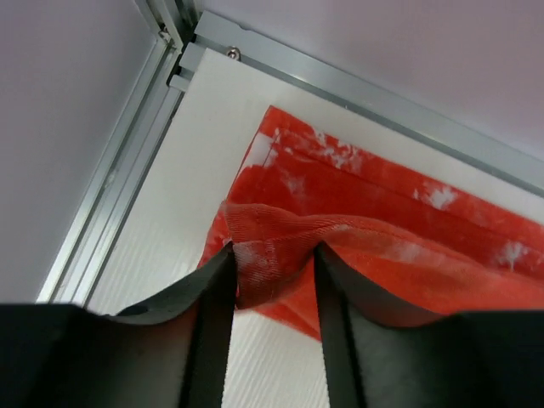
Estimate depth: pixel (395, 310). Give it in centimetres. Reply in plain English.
About 7 centimeters from the camera.

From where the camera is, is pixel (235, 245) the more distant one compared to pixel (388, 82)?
No

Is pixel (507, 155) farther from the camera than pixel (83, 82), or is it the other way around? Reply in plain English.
Pixel (507, 155) is further.

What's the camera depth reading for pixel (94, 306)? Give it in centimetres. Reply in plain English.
It's roughly 24 centimeters from the lens.

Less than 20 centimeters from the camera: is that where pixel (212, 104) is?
No

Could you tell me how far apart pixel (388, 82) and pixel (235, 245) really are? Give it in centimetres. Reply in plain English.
20 centimeters or so.

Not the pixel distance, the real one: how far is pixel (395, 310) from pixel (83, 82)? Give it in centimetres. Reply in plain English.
Straight line: 24 centimeters.

